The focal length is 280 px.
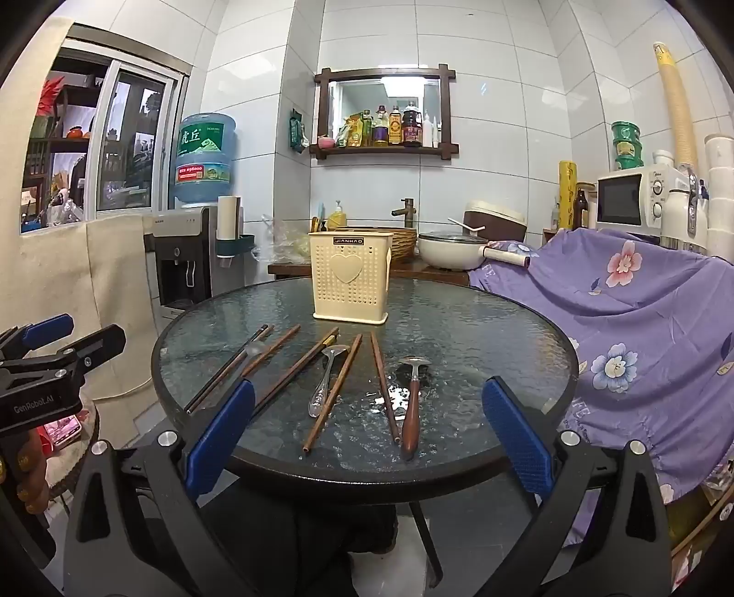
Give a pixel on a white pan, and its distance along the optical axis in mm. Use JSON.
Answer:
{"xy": [452, 250], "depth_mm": 978}

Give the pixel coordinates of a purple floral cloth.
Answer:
[643, 321]

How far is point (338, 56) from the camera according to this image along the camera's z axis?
47.84 inches

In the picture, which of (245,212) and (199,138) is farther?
(245,212)

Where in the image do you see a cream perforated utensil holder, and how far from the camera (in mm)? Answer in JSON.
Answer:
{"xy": [350, 280], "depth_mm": 483}

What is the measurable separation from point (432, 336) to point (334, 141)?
123.7cm

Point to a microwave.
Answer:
[635,199]

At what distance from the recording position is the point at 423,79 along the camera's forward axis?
119.1 centimetres

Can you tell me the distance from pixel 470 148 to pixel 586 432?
1352mm

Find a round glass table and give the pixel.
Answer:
(482, 321)

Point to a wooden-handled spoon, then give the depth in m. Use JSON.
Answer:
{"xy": [412, 407], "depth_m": 0.248}

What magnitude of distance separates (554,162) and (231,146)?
5.340 feet

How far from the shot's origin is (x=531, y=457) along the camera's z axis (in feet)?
0.209

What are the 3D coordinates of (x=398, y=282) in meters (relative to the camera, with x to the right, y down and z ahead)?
(0.095, -0.041, 0.847)

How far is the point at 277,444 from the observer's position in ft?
0.686

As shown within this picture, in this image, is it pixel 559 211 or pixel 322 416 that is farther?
pixel 559 211

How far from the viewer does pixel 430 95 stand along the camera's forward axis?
121.7cm

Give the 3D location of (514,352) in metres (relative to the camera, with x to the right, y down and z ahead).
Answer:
(0.225, 0.086, 0.384)

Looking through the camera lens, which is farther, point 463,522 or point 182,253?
point 182,253

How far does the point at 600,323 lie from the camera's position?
0.583 metres

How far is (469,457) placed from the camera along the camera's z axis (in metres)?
0.193

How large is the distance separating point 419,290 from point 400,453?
1.884ft

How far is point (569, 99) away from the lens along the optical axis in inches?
39.18
